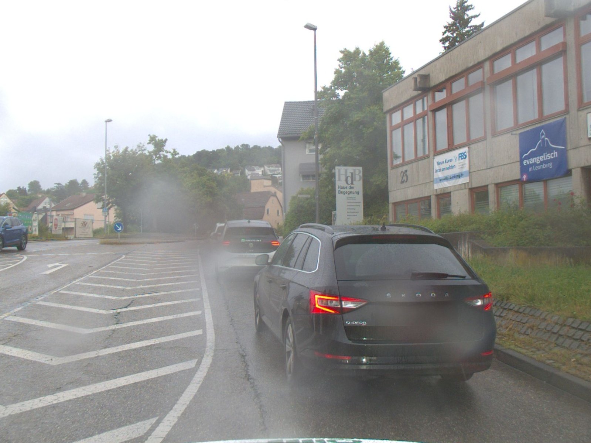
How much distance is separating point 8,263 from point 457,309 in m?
20.8

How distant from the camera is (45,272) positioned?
58.2 ft

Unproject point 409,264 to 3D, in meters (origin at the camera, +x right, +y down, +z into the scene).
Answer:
(0.87, 0.31, 4.55)

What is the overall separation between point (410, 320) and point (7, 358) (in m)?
4.81

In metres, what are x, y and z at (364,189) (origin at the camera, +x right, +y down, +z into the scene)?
(3.93, -1.77, 34.41)

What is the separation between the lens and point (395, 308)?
4.48m

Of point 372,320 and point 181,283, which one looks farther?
point 181,283

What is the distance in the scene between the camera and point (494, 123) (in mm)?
19609

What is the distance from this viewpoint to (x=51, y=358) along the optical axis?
658 centimetres

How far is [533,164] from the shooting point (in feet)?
58.6

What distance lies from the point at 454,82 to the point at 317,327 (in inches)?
757

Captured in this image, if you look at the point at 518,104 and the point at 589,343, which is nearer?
the point at 589,343

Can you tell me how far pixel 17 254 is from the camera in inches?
1043

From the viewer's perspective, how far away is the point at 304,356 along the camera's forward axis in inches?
207

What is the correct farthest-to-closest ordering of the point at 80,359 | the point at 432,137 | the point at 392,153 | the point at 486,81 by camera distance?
1. the point at 392,153
2. the point at 432,137
3. the point at 486,81
4. the point at 80,359

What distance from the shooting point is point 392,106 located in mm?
26550

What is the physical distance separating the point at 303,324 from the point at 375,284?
64cm

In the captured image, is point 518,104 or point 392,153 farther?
point 392,153

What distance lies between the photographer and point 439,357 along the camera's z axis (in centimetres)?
444

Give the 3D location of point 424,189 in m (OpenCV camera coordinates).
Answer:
(5.17, -1.24, 24.06)

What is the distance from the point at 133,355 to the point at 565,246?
438 inches

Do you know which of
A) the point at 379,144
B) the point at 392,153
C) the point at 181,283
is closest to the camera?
the point at 181,283

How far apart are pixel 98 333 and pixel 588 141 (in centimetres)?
1334
